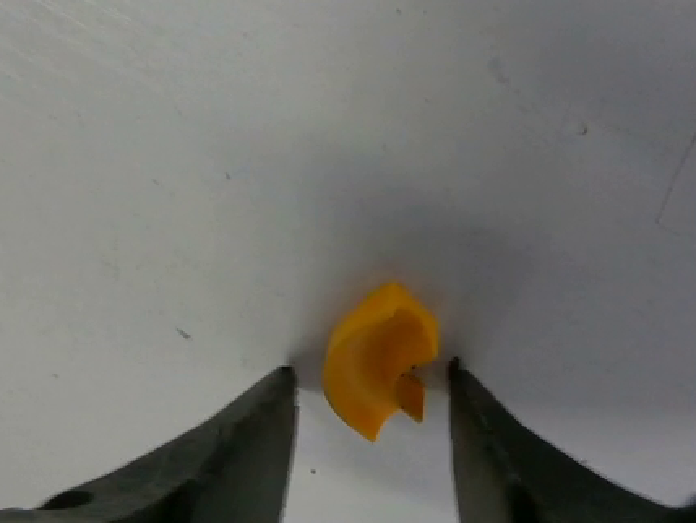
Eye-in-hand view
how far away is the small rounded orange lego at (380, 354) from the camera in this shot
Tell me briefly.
About 0.133 m.
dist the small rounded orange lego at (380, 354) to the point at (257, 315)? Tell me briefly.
roughly 0.028 m
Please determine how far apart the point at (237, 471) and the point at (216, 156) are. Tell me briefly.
~0.054 m
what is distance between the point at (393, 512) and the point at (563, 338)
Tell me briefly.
Approximately 0.090 m.
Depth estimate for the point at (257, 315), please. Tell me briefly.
Approximately 0.140 m.
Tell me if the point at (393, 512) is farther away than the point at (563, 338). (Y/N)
Y
